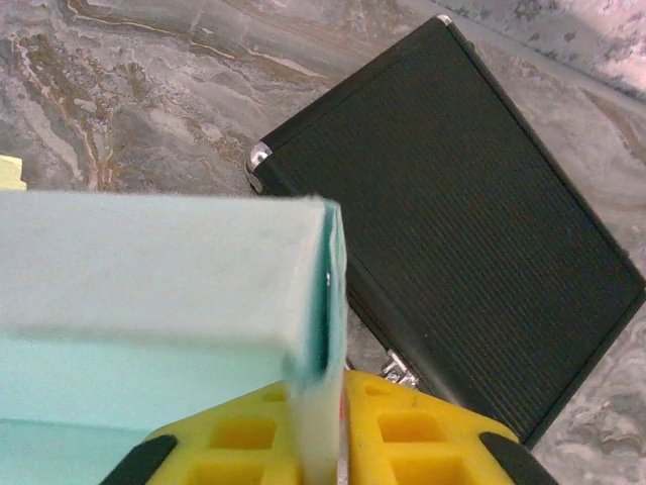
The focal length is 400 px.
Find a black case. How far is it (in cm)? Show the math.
Pixel: (454, 193)
Edges: (338, 85), (570, 395)
Size in pixels = sqrt((570 - 338)**2 + (395 - 85)**2) = 387 px
True size ~ 29.0 cm
Distance from the camera = focal length * true size / size in pixels = 400 * 29.0 / 387 = 30.0 cm
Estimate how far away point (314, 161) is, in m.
0.268
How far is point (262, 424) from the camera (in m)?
0.070
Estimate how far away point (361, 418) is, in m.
0.069
